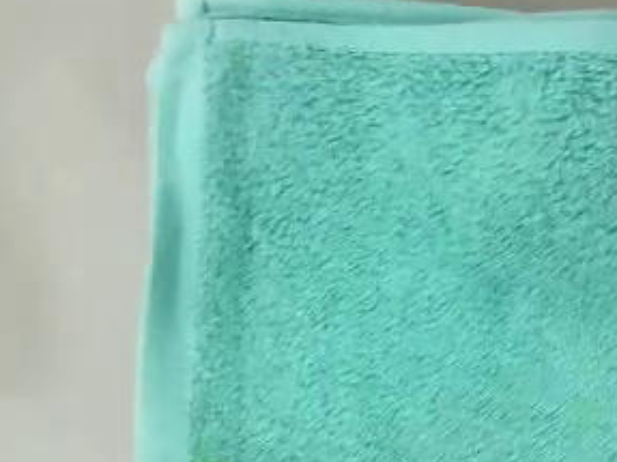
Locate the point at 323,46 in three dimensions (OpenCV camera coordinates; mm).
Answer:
(3, -51, 214)

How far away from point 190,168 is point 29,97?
153mm

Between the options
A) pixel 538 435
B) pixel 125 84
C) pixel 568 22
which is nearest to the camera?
pixel 568 22

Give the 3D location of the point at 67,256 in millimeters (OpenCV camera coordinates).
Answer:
(-115, 11, 360)

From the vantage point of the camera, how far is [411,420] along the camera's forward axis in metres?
0.222

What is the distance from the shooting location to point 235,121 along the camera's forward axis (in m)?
0.232

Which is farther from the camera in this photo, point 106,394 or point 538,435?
point 106,394

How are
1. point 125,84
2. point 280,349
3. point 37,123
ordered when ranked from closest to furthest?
point 280,349 → point 125,84 → point 37,123

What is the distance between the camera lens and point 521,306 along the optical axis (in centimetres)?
19.6

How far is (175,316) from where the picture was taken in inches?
10.16

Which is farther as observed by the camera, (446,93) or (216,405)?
(216,405)

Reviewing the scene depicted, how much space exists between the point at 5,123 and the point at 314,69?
0.702 feet

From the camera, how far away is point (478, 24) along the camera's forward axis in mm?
187

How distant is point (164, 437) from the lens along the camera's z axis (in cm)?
27.2

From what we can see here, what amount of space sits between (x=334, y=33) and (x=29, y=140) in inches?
8.00

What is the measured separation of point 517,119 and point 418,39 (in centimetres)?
3.5

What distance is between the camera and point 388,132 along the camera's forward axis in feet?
0.682

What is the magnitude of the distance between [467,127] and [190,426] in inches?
5.53

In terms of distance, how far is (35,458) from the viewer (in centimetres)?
42.4

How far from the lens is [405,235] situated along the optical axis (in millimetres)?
211

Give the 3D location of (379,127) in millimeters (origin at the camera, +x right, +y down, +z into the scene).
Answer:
(19, -28, 210)

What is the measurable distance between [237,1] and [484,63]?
85 millimetres

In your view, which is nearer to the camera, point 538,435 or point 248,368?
point 538,435
